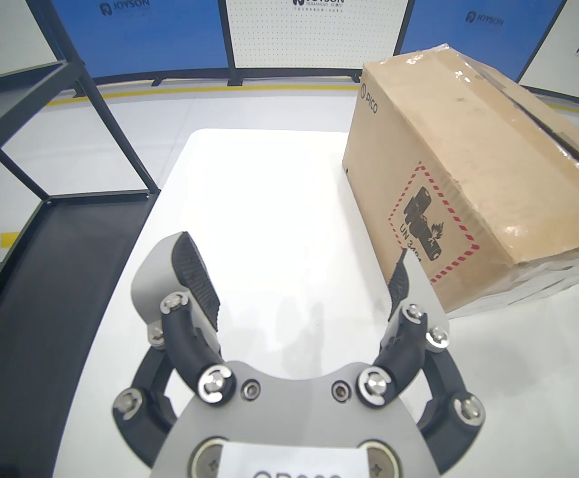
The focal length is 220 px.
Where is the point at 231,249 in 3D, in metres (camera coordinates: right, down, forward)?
(-0.090, 0.015, 0.307)

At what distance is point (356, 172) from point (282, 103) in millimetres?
1771

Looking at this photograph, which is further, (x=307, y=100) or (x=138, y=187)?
(x=307, y=100)

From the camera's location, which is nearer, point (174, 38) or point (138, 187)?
point (138, 187)

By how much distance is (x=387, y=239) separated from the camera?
272 millimetres

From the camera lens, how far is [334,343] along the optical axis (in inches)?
9.59

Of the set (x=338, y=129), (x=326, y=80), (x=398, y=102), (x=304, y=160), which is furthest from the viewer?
(x=326, y=80)

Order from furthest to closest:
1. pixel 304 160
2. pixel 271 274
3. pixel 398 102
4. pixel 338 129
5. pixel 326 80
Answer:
pixel 326 80 > pixel 338 129 > pixel 304 160 > pixel 271 274 > pixel 398 102

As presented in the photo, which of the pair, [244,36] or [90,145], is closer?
[90,145]

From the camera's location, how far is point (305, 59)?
1875 millimetres

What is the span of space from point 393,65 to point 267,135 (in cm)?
27.3

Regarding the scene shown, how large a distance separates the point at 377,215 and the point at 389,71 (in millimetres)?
179

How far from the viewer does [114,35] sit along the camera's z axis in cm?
153.4

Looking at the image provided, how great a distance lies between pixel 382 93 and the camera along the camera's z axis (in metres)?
0.239

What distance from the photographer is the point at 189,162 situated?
1.330ft

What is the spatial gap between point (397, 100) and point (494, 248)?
17.9cm

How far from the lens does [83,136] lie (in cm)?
140.9

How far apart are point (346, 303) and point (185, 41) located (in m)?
2.397

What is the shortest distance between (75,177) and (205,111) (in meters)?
0.986

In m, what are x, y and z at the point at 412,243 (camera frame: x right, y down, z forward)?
(0.120, 0.005, 0.219)

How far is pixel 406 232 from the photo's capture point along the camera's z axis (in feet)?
0.749

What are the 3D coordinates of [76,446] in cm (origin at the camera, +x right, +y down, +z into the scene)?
(-20.8, 19.7, 17.6)

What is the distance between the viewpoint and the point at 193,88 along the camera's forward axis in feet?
6.137
